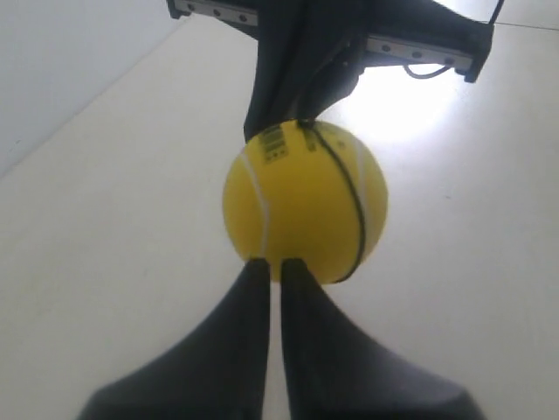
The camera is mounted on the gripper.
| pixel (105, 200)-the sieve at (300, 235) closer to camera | not visible |
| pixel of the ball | (303, 203) |
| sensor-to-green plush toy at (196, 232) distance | no green plush toy visible |
